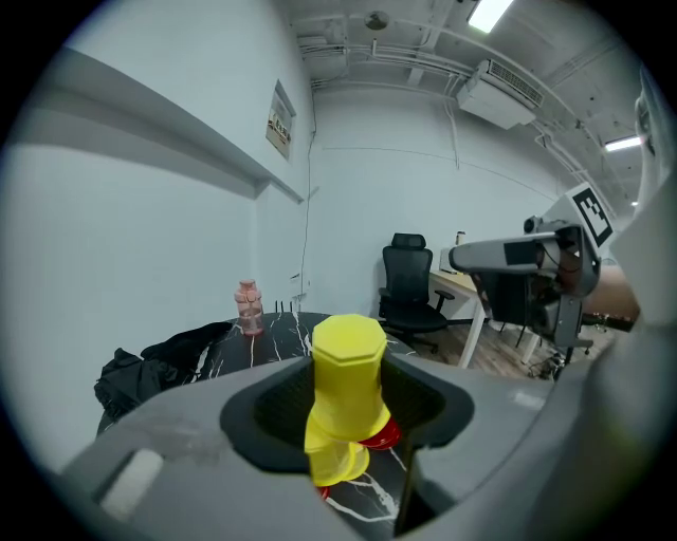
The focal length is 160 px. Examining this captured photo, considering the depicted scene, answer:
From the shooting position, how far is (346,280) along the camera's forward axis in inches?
70.01

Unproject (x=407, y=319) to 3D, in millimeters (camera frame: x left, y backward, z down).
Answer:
(-500, -1148, 345)

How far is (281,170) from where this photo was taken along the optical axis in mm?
989

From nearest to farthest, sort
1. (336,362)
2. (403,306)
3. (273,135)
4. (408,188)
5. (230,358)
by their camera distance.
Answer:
(336,362)
(230,358)
(273,135)
(403,306)
(408,188)

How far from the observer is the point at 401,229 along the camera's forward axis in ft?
5.38

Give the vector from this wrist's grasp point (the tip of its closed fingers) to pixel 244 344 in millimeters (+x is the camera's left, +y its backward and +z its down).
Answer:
(296, -294, 154)

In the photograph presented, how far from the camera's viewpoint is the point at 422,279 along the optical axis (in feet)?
4.84

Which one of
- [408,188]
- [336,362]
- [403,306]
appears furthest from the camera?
[408,188]

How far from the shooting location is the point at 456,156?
1.41 m

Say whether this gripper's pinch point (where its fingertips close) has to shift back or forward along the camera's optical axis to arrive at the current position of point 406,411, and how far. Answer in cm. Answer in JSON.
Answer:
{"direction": "back", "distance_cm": 3.4}

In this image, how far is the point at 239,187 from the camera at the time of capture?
79.1cm

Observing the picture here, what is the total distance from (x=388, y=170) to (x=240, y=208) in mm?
1509

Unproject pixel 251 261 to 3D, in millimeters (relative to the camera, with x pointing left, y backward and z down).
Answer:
(627, -999, -92)

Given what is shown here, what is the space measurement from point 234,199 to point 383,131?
5.736ft

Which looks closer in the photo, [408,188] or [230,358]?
[230,358]

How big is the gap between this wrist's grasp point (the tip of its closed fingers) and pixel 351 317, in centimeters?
2.3

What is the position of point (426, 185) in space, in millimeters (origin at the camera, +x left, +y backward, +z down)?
(-944, -1526, -1009)

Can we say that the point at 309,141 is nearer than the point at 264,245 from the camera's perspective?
No

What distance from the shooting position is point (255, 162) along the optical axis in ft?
2.27

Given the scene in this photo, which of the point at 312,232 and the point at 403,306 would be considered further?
the point at 312,232

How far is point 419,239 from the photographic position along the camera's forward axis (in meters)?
1.48

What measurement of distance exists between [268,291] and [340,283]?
0.87 metres

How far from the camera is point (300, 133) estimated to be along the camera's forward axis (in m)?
1.21

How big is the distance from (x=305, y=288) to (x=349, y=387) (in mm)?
1578

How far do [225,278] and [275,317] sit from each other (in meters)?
0.44

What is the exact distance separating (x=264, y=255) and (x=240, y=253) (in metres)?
0.19

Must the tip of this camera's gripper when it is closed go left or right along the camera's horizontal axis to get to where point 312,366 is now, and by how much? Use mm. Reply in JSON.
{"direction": "left", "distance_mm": 29}
